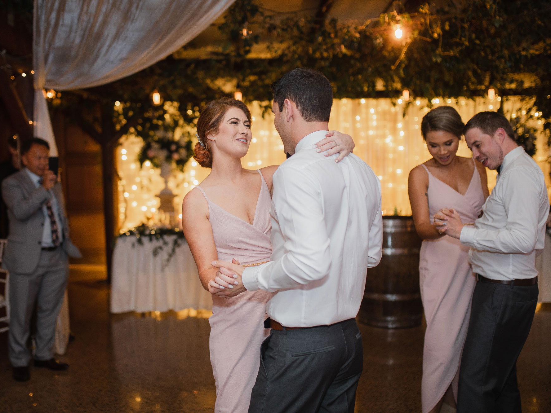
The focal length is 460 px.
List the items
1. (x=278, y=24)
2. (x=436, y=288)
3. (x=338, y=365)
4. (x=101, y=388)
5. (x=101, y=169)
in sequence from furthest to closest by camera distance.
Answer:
(x=101, y=169) > (x=278, y=24) > (x=101, y=388) > (x=436, y=288) > (x=338, y=365)

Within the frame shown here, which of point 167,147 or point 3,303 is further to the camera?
point 167,147

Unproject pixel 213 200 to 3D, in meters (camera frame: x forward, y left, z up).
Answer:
(1.74, 0.24, 0.02)

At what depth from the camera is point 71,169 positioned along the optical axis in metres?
7.52

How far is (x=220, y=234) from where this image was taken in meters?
1.72

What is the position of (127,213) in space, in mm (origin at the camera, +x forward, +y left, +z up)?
(7832, 2543, -128)

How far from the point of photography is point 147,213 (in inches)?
306

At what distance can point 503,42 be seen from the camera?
4539 mm

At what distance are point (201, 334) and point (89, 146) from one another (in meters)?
4.71

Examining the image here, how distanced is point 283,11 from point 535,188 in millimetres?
4317

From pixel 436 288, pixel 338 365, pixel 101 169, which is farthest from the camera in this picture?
pixel 101 169

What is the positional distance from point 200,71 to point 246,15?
167 cm

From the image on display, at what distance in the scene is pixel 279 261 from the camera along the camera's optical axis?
1195 mm

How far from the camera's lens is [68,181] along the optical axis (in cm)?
750

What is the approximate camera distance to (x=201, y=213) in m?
1.70

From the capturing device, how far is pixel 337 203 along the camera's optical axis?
4.21 feet

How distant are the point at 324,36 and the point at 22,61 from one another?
118 inches

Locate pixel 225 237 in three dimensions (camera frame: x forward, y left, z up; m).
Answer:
(1.73, 0.19, -0.12)

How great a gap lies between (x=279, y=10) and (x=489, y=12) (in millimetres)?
2335

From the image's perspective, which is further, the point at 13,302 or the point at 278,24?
the point at 278,24

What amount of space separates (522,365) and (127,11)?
11.9 feet

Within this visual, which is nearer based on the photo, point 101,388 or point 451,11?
point 101,388

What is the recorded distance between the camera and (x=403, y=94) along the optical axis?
6.23m
